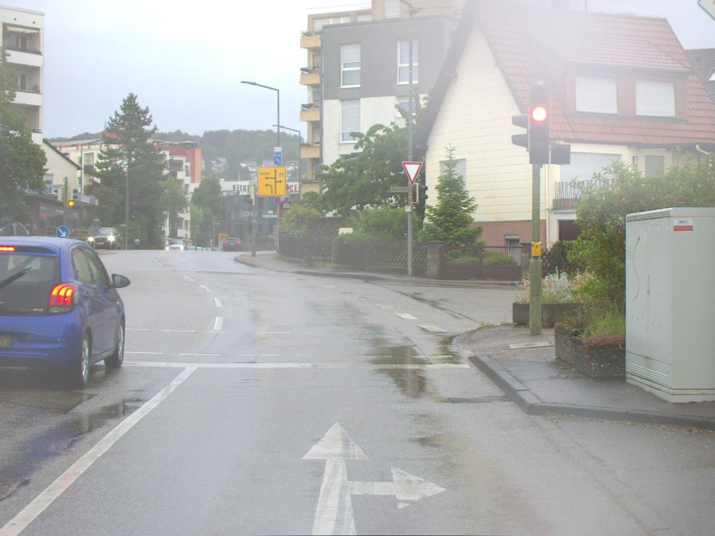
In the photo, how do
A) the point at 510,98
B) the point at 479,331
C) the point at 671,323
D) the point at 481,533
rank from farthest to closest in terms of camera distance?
the point at 510,98 → the point at 479,331 → the point at 671,323 → the point at 481,533

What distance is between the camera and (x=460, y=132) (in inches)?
2087

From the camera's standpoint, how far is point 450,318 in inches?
1034

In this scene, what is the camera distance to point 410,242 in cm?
5157

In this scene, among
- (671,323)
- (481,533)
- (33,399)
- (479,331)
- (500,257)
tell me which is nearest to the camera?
(481,533)

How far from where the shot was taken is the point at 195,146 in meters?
77.3

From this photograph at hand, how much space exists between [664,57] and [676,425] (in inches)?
1643

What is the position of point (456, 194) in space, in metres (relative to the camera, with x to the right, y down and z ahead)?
(3.09, -2.29, 47.63)

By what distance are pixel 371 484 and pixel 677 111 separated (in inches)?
1708

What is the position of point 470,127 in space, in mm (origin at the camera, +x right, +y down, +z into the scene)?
(3877, -4788, 52542)

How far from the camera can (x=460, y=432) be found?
38.7 ft

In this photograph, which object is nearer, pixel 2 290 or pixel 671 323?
pixel 671 323

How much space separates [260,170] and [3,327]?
6382cm

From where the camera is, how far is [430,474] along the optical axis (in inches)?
383

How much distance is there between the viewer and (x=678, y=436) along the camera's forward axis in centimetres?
1126

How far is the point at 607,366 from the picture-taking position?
13.8 m

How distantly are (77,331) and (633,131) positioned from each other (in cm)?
3726

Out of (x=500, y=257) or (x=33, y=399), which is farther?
(x=500, y=257)

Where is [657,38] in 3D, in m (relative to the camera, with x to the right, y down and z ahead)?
(10.42, -7.93, 53.09)

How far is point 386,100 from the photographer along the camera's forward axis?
259 feet

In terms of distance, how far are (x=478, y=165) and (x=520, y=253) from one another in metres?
5.50

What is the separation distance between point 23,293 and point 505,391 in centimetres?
459

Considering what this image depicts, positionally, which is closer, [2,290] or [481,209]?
[2,290]
